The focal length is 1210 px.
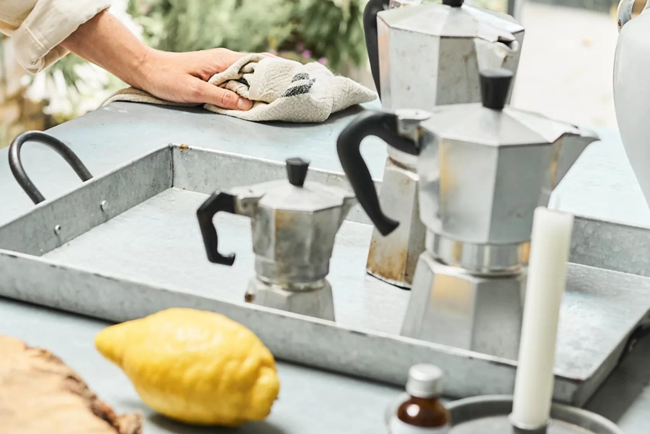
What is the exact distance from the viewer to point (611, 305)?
1.17m

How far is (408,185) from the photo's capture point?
1.20 meters

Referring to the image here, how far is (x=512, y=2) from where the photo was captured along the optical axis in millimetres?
3460

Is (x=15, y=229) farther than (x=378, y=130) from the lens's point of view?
Yes

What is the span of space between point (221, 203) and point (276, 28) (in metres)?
2.94

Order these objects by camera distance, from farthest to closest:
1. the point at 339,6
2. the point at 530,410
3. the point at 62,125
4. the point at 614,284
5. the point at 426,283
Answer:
the point at 339,6
the point at 62,125
the point at 614,284
the point at 426,283
the point at 530,410

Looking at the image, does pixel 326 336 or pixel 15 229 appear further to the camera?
pixel 15 229

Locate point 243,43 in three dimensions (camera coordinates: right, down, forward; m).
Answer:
(-0.26, -0.55, 3.82)

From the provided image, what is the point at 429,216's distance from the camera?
3.30ft

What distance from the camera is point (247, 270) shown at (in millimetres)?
1218

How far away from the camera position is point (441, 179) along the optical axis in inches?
38.1

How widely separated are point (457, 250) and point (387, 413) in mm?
153

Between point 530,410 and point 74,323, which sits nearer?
point 530,410

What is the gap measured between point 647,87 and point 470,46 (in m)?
0.22

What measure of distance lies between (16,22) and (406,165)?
2.63 ft

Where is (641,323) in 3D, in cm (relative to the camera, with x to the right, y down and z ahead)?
(27, 9, 105)

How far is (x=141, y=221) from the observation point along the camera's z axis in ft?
4.36

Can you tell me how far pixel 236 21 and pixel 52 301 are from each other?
2784mm

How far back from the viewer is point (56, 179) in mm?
1449

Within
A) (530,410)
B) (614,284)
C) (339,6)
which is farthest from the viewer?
(339,6)

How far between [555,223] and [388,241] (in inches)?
17.3

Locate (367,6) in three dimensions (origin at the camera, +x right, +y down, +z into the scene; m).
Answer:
(0.05, -0.23, 1.31)

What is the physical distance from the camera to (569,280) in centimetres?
123
